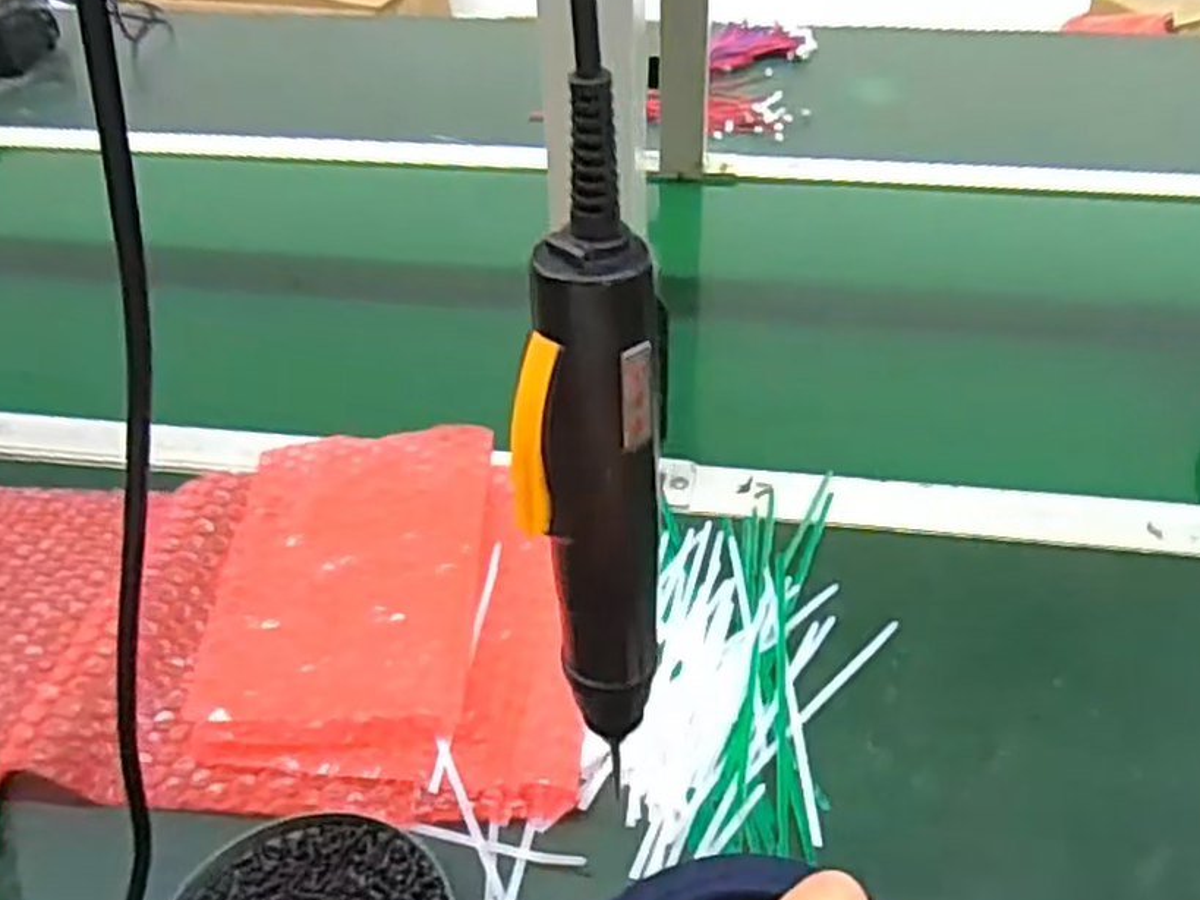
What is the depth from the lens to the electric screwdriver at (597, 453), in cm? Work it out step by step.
Opposite edges: (589, 77), (589, 730)
True size across the view ≈ 18.8 cm
Size in the image = 730 − 77 = 653 px
Focal length ≈ 1020 px
Distance from the camera = focal length × true size ÷ size in the image = 1020 × 18.8 ÷ 653 = 29.4 cm
